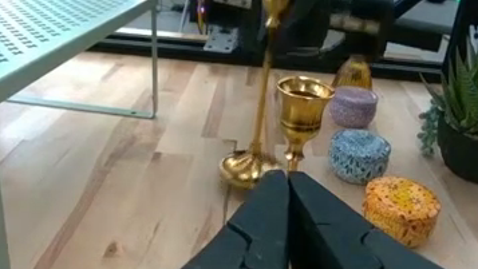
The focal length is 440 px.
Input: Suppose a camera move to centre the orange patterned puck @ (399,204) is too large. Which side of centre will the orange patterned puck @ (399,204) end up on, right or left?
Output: left
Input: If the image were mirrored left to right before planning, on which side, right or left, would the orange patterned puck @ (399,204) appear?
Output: left
